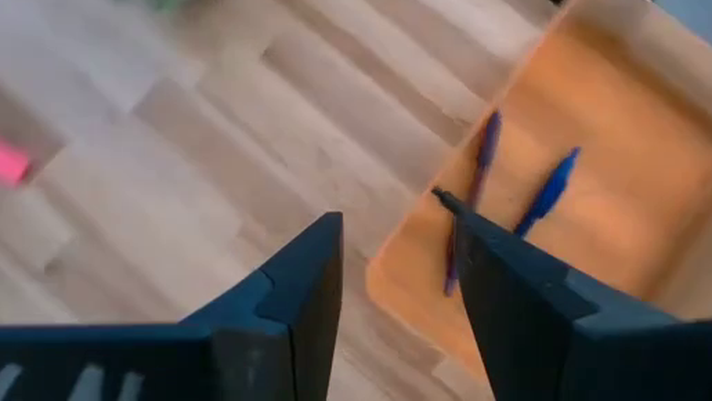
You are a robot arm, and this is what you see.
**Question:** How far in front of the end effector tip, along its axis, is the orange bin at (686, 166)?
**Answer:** 22.1 cm

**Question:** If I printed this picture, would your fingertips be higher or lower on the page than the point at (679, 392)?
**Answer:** higher

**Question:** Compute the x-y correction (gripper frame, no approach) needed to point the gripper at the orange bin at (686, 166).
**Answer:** 23.7 cm to the right / 7.3 cm down

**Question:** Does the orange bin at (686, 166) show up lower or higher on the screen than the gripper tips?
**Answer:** higher

